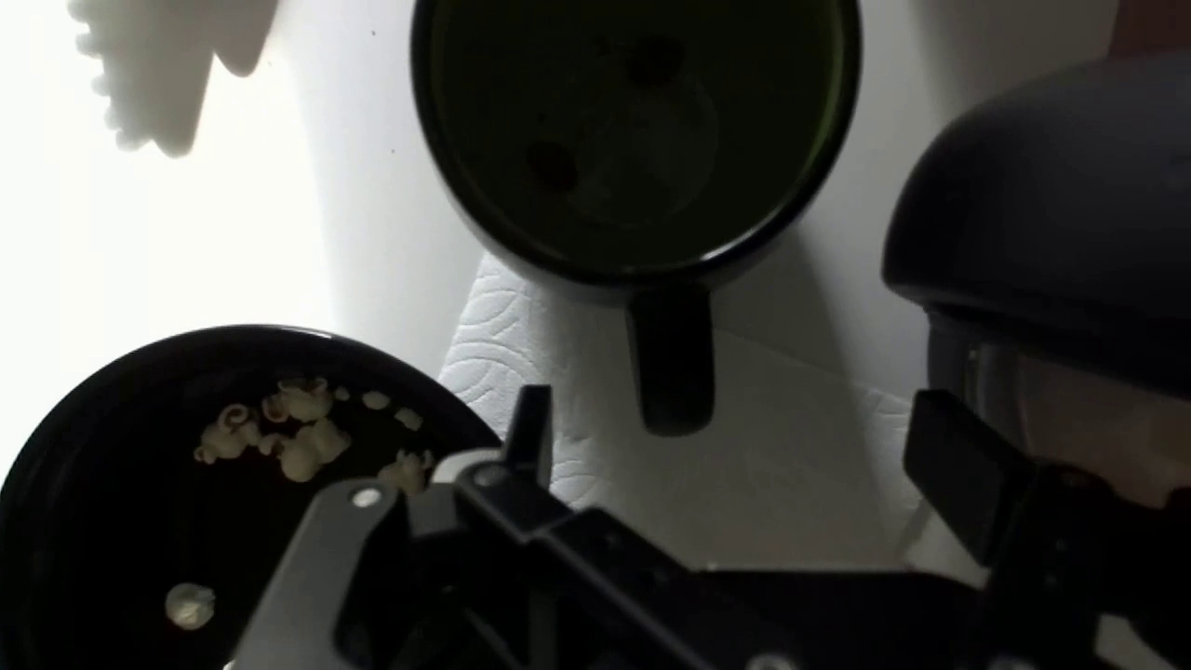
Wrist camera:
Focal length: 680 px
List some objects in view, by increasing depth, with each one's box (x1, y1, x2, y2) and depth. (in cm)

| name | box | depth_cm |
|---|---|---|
| black bowl | [0, 327, 499, 670] | 23.0 |
| dark green mug | [411, 0, 861, 435] | 23.5 |
| popcorn piece | [200, 423, 248, 459] | 23.9 |
| popcorn piece | [278, 378, 334, 422] | 24.0 |
| popcorn piece | [279, 439, 321, 483] | 24.0 |
| popcorn piece | [216, 404, 261, 446] | 24.1 |
| popcorn piece | [295, 418, 352, 464] | 24.3 |
| popcorn piece | [257, 433, 291, 456] | 24.6 |
| popcorn piece | [261, 394, 289, 423] | 24.8 |
| popcorn piece | [165, 583, 215, 631] | 25.0 |
| white paper towel | [440, 257, 919, 568] | 25.3 |

